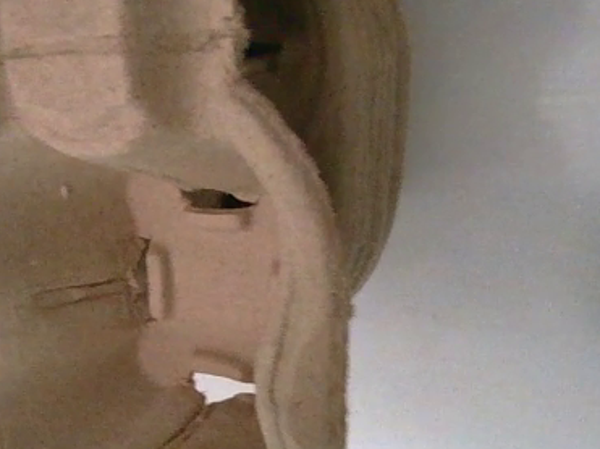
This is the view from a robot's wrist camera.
1. Please report the distance between the lens and point (x=57, y=120).
A) 0.10 metres
B) 0.05 metres
A
2. How far into the scene is point (x=220, y=432), counting from the camera?
A) 0.08 metres
B) 0.05 metres
C) 0.14 metres
C
3. Estimate how far from the lens point (x=414, y=197) is.
A) 0.05 metres
B) 0.20 metres
C) 0.10 metres
D) 0.39 metres
B
4. How far apart are point (x=442, y=360) and point (x=434, y=388) in real space, point to point? Give it in m.
0.01 metres
5. If you stretched a string from point (x=57, y=120) straight to point (x=220, y=432), how long would it be?
A) 0.16 metres
B) 0.08 metres
B
6. Who's farther from the camera here, point (x=526, y=120) or point (x=392, y=369)?
A) point (x=392, y=369)
B) point (x=526, y=120)
A
